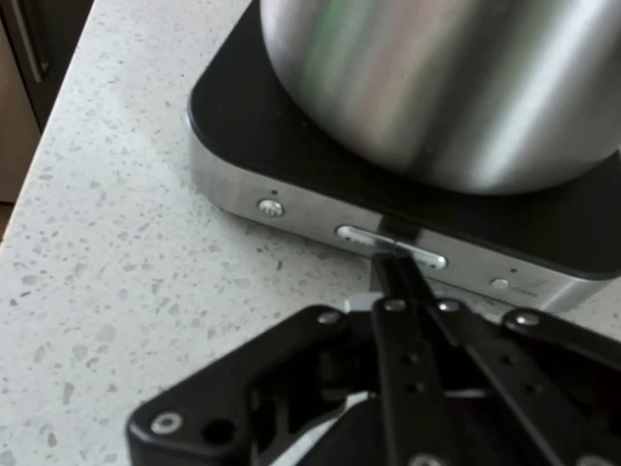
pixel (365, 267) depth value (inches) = 7.4
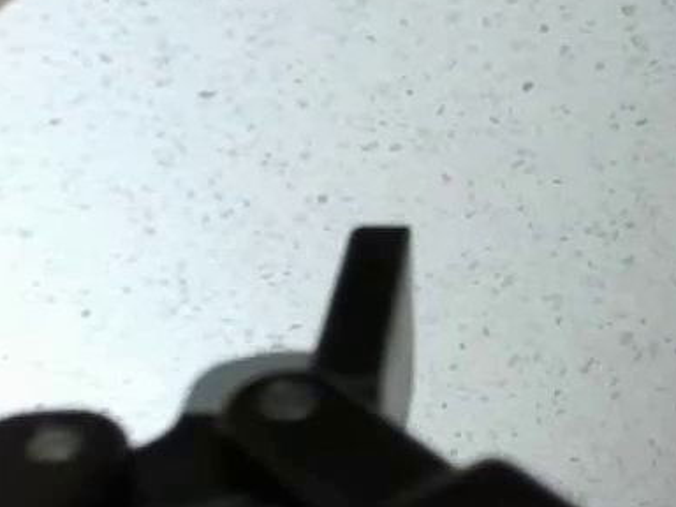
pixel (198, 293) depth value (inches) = 17.2
